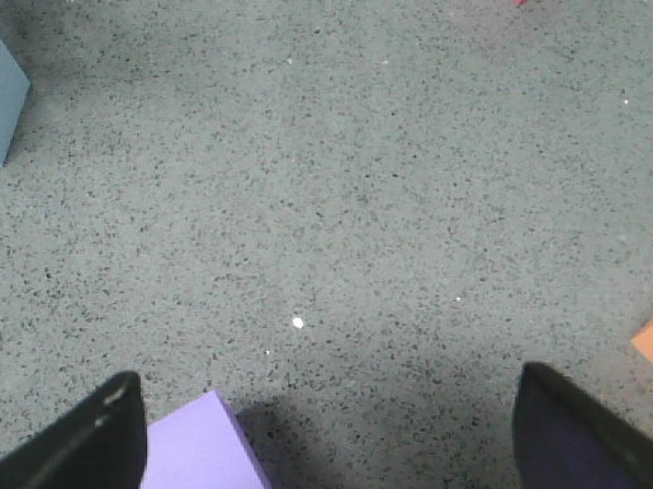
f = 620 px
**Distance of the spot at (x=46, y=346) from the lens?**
Around 313 millimeters.

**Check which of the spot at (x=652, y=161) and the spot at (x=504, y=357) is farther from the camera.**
The spot at (x=652, y=161).

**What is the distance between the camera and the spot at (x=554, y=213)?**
Around 344 millimeters.

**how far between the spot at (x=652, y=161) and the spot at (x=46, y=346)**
Around 343 millimeters.

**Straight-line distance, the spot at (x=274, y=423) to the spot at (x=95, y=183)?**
Around 168 millimeters.

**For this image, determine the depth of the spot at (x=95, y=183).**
Around 352 millimeters.

